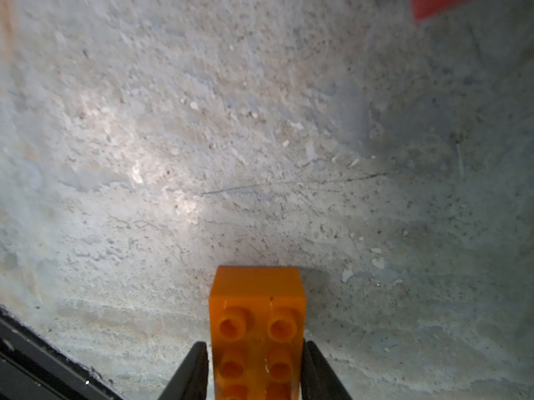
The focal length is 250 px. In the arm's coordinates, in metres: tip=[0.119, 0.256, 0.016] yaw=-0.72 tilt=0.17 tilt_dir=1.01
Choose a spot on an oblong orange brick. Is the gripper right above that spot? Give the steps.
Oblong orange brick: pixel (257, 302)
Where the gripper would land: (248, 356)
Gap right in the picture ≈ 0.003 m
Gap up in the picture ≈ 0.029 m
Picture right, in the arm's axes = (cos(yaw), sin(yaw)) = (cos(-0.72), sin(-0.72)) = (0.752, -0.659)
Picture up, in the arm's axes = (-sin(yaw), cos(yaw)) = (0.659, 0.752)
Move = gap right * picture right + gap up * picture up = 0.003 * (0.752, -0.659) + 0.029 * (0.659, 0.752) = (0.021, 0.020) m
New position = tip + move = (0.119, 0.256) + (0.021, 0.020) = (0.140, 0.276) m
Distance to move = sqrt(0.021^2 + 0.020^2) = 0.029 m
Lined up (within 0.02 m)? 0.029 >= 0.02, so no
